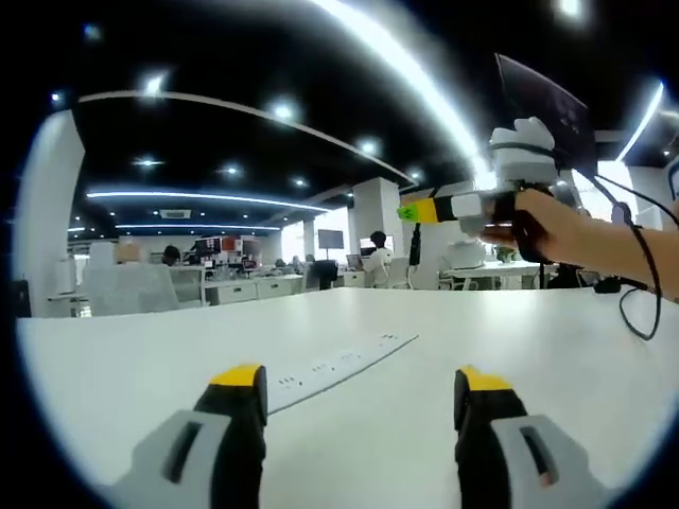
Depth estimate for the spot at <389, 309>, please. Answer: approximately 55.4 cm
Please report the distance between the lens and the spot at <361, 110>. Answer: approximately 253.5 cm
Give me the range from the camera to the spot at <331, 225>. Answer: approximately 634.3 cm
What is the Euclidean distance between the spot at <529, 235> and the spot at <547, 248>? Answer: approximately 2.6 cm
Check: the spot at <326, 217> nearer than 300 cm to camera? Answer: no
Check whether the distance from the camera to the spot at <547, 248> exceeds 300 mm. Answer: no
